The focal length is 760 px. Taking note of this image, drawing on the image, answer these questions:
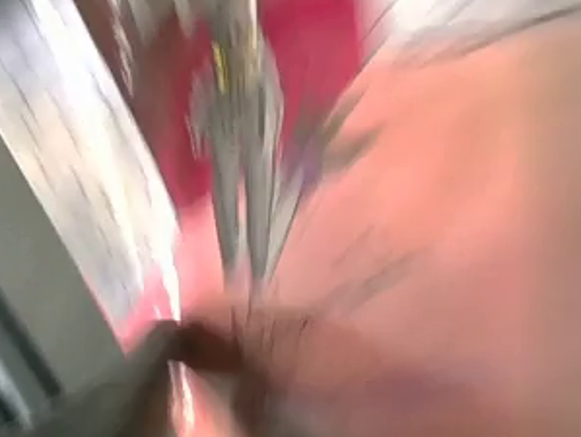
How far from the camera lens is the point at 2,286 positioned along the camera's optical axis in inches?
21.08

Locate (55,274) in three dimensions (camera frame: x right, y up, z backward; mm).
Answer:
(-149, -36, -479)

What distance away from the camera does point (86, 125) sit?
0.473ft

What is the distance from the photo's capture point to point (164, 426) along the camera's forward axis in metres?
0.126

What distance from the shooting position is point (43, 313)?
1.588 feet

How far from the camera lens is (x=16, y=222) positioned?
530mm

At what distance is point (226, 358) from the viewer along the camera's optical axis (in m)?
0.136

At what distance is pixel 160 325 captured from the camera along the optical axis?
13.7 centimetres

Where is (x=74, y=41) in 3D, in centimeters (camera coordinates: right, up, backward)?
(-4.1, 3.3, -14.2)

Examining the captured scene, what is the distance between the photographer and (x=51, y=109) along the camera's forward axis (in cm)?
14.6

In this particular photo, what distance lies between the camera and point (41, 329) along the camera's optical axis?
0.484 m
